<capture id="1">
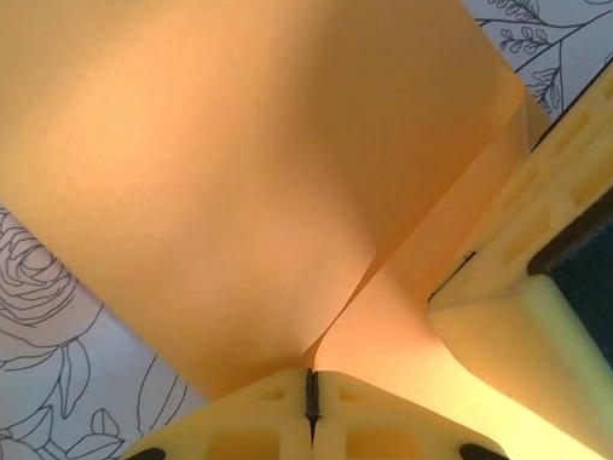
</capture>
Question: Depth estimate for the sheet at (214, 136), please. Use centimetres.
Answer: The sheet at (214, 136) sits about 9.0 centimetres away.

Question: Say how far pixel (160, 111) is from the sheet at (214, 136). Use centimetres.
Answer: That's roughly 1.1 centimetres.

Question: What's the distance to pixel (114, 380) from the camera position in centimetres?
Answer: Approximately 8.7 centimetres.

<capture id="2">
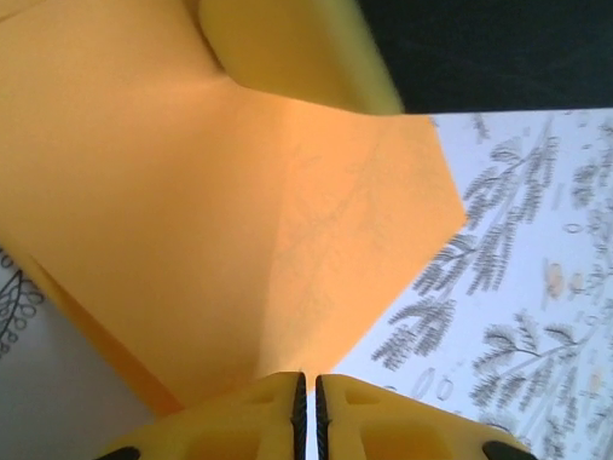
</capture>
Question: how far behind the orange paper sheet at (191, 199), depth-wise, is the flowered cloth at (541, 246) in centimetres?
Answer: Looks like 8.1 centimetres.

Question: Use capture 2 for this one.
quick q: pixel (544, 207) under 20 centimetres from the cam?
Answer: Yes.

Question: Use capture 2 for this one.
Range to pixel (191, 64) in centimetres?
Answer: Approximately 8.6 centimetres.

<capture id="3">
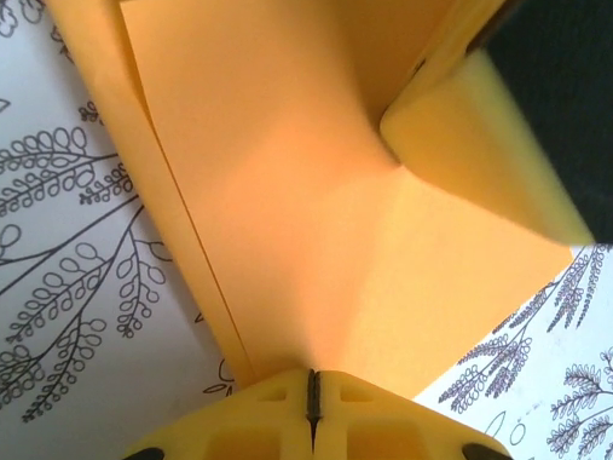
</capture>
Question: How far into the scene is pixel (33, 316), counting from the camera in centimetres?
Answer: I'd say 7.0 centimetres.

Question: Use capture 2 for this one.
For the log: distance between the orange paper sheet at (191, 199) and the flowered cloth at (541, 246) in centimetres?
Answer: Around 13.4 centimetres, point to point.

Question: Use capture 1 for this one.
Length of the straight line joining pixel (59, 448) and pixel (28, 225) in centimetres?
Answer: My estimate is 4.0 centimetres.

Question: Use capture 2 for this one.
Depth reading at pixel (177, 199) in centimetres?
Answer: Estimated at 8.7 centimetres.

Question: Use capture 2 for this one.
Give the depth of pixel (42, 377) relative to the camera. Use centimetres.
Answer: It's 7.7 centimetres away.

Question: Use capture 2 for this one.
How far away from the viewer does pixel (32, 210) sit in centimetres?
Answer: It's roughly 7.3 centimetres from the lens.

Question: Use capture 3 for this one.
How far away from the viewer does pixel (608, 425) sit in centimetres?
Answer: Looks like 15.5 centimetres.

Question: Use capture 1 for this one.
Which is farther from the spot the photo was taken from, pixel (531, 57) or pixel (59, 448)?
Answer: Pixel (531, 57) sits farther back.

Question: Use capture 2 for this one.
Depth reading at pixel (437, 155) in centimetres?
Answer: Depth: 13.1 centimetres.

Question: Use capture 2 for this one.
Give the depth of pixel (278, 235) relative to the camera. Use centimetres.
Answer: Pixel (278, 235) sits about 10.1 centimetres away.

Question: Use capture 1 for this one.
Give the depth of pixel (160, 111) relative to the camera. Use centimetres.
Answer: 8.8 centimetres or so.

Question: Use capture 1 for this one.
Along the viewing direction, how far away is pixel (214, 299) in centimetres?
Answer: 9.1 centimetres from the camera.

